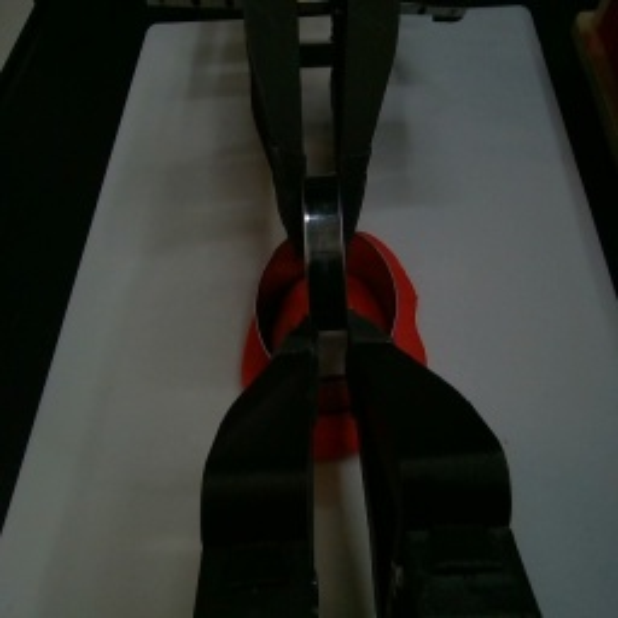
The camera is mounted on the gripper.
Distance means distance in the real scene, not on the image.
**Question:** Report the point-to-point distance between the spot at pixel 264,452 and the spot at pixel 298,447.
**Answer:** 0.3 inches

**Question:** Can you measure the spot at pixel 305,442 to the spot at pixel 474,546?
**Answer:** 1.4 inches

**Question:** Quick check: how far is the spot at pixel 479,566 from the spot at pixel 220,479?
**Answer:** 1.9 inches

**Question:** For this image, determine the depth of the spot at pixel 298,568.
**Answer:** 2.7 inches

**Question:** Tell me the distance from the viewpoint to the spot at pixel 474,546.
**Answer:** 2.7 inches

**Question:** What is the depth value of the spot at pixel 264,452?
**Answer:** 3.0 inches

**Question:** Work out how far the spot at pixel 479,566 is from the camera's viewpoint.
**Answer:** 2.6 inches

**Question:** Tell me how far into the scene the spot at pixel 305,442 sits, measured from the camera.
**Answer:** 3.1 inches

